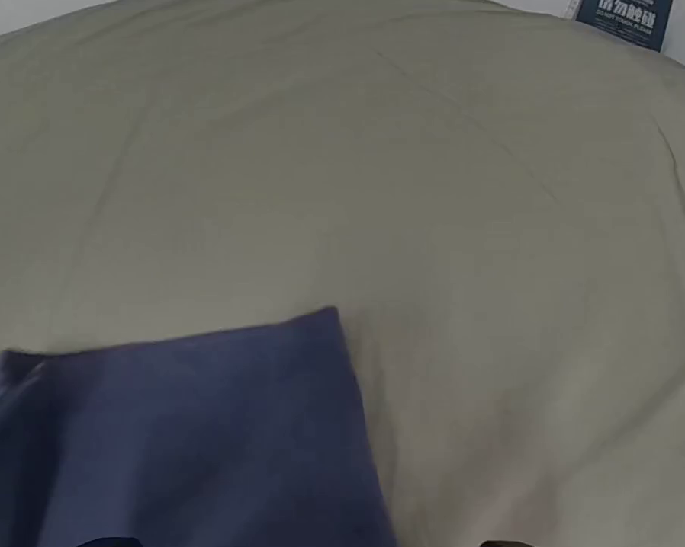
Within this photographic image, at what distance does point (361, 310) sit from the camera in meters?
0.167

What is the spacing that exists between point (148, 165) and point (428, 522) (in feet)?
0.733

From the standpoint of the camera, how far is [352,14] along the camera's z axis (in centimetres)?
42.5

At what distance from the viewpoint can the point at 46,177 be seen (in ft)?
0.731

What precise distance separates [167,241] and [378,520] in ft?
0.484

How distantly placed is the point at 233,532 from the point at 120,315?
0.099 m

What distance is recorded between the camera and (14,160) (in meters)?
0.239

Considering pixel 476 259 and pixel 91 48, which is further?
pixel 91 48

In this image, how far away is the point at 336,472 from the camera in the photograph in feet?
0.406

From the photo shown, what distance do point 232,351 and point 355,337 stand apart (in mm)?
46

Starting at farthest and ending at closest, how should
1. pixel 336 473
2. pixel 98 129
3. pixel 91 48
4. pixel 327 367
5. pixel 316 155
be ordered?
pixel 91 48 > pixel 98 129 > pixel 316 155 > pixel 327 367 > pixel 336 473

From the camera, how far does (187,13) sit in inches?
17.27

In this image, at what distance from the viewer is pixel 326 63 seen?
0.322 metres

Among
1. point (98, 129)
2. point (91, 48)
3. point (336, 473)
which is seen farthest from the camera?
point (91, 48)

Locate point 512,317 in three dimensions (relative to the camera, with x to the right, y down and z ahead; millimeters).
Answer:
(70, 16, 170)

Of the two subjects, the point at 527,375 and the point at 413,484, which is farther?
the point at 527,375

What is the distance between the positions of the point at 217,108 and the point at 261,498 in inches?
9.48

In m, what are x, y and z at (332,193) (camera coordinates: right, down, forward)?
(-0.004, -0.040, 0.213)

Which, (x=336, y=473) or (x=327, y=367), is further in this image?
(x=327, y=367)

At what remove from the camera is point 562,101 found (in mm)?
316

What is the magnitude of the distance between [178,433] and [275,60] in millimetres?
296

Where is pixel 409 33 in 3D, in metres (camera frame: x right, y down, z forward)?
(0.067, -0.239, 0.390)

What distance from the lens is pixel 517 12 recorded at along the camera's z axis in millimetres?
529
